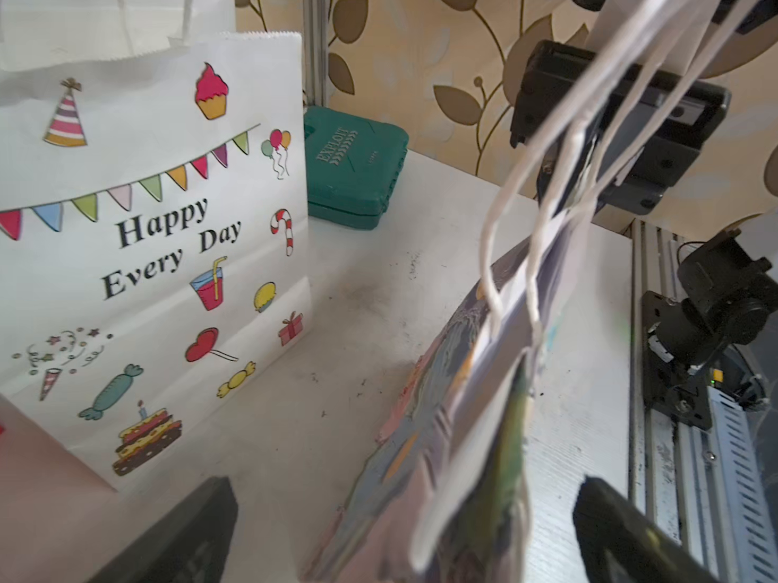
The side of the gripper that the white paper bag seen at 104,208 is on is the left.
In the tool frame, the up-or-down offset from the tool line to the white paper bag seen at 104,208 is 4 centimeters up.
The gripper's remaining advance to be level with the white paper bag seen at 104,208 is 12 centimeters.
